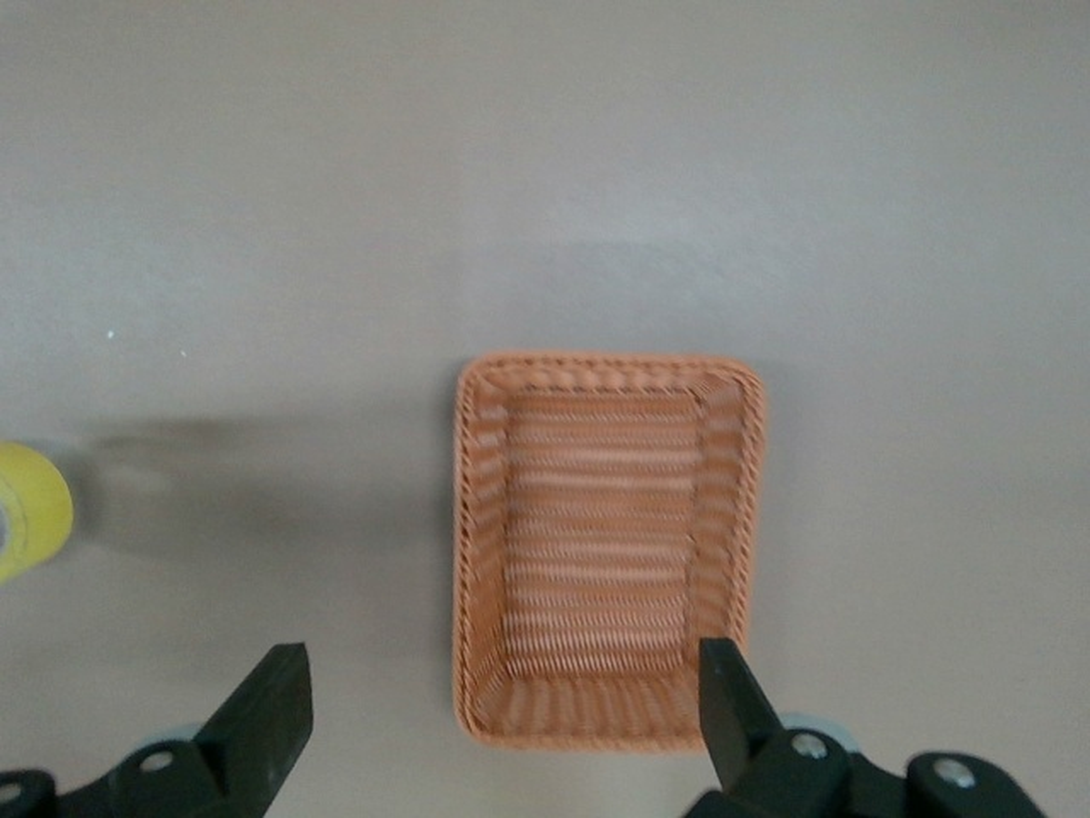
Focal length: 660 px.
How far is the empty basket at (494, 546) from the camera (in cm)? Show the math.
Actual size: about 33.8 cm
Edge pixels: (603, 748), (611, 354)
Size in the image = sqrt((611 - 603)^2 + (748 - 354)^2) = 394 px
Depth = focal length * actual size / size in the image = 660 * 33.8 / 394 = 56.6 cm
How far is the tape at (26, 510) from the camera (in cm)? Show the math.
Actual size: about 9.2 cm
Edge pixels: (37, 452), (37, 564)
Size in the image = 564 - 452 = 112 px
Depth = focal length * actual size / size in the image = 660 * 9.2 / 112 = 54.2 cm
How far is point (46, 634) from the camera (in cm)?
61.6
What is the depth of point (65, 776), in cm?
63.2
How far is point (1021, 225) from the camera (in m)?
0.56
